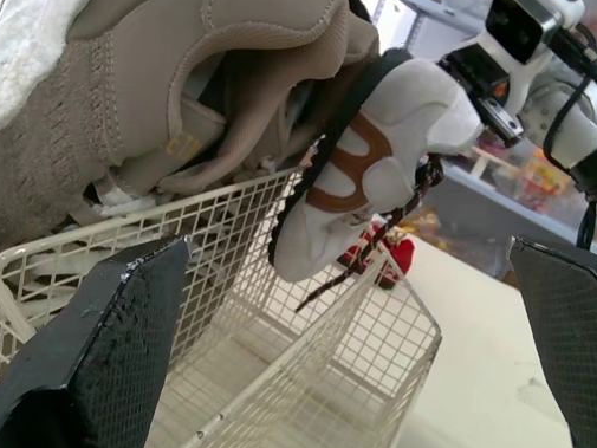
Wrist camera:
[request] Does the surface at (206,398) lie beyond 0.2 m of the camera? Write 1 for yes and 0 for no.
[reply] 1
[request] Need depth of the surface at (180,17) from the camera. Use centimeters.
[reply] approx. 14.6 cm
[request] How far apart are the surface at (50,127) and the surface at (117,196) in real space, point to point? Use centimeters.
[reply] approx. 3.3 cm
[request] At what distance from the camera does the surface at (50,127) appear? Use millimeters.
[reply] approx. 161 mm
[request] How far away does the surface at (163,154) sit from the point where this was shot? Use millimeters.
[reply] approx. 181 mm
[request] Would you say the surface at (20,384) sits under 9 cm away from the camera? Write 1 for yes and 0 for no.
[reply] 1
